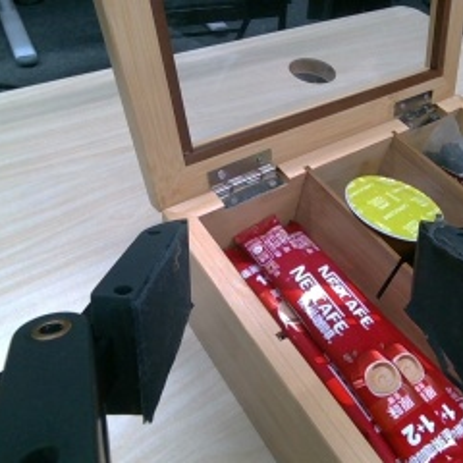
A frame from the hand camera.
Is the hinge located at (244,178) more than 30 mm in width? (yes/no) No.
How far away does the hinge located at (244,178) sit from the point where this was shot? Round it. 21 cm.
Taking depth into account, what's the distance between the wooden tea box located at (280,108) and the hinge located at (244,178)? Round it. 4 cm.
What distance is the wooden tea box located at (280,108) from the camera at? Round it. 22 cm.
